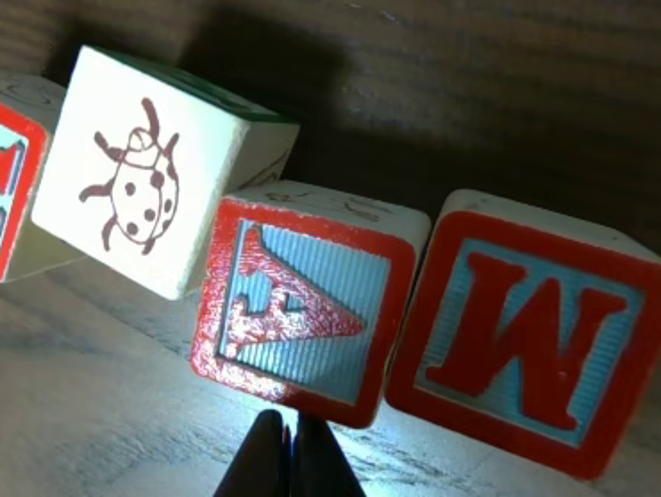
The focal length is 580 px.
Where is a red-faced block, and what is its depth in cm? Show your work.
Location: (547, 301)
Edges: (419, 287), (650, 374)
Size in the image = √((650 − 419)² + (374 − 287)²) = 247 px
Actual size ≈ 2.9 cm
Depth = focal length × actual size / size in the image = 580 × 2.9 / 247 = 6.8 cm
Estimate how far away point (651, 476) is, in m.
0.10
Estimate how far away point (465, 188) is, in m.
0.10
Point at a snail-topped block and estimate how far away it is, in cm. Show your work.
Location: (313, 249)
Edges: (207, 267), (399, 323)
Size in the image = √((399 − 207)² + (323 − 267)²) = 200 px
Actual size ≈ 2.8 cm
Depth = focal length × actual size / size in the image = 580 × 2.8 / 200 = 8.1 cm
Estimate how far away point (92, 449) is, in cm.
13.8
